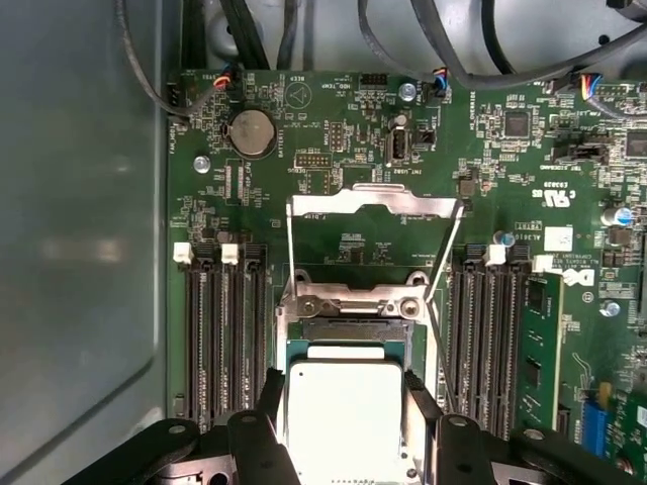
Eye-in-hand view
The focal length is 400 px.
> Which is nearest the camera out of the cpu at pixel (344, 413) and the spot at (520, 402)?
the cpu at pixel (344, 413)
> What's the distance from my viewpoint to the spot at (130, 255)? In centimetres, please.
15.9 cm
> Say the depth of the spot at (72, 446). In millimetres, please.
122 mm
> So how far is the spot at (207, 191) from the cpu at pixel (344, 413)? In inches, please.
4.5 in
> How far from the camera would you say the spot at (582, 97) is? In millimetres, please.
169 mm
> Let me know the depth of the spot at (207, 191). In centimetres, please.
18.7 cm
